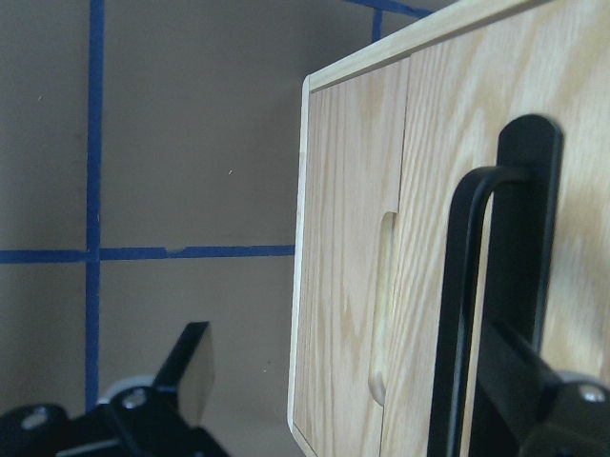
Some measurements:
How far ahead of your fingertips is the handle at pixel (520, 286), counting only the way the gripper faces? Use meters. 0.015 meters.
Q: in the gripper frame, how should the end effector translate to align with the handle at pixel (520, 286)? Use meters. Right: 0.067 meters; up: 0.014 meters.
